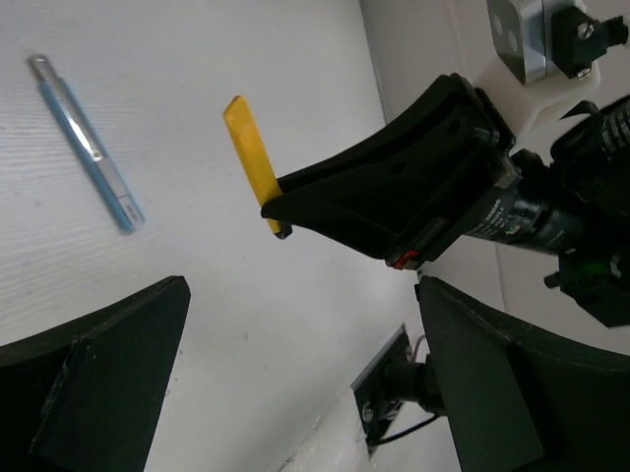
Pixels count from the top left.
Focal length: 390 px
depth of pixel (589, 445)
6.1 centimeters
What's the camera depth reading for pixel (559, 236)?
23.7 centimeters
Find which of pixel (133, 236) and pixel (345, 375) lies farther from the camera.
pixel (345, 375)
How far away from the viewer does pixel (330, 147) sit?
57.9 centimeters
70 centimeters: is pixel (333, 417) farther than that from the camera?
no
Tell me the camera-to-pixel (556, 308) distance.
76.7 centimeters
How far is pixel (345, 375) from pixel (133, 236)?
36.1 centimeters
